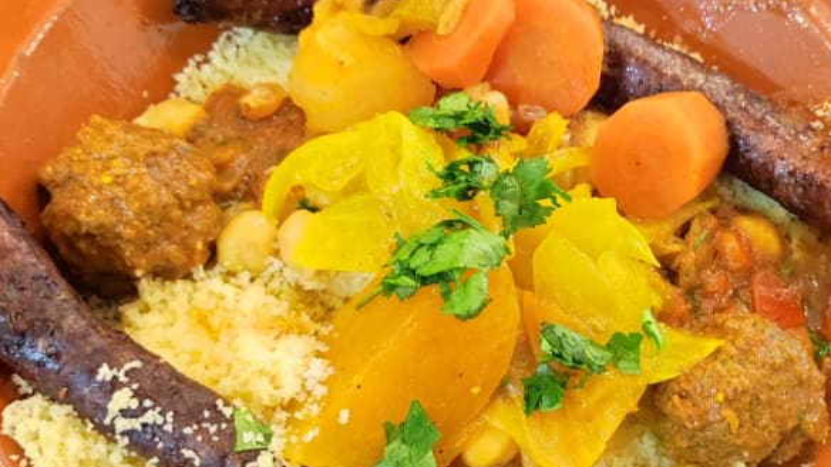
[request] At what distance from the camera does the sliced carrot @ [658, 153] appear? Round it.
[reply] It's about 38 centimetres away.
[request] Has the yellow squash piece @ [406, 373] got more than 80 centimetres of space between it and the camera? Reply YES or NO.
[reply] NO.
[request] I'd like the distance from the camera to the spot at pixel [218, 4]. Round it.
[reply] Looks like 38 centimetres.
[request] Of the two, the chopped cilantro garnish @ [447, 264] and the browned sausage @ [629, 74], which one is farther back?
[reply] The more distant is the browned sausage.
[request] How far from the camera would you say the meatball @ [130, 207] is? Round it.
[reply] Looks like 36 centimetres.
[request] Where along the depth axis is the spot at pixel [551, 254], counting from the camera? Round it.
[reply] The camera is 36 centimetres from the spot at pixel [551, 254].
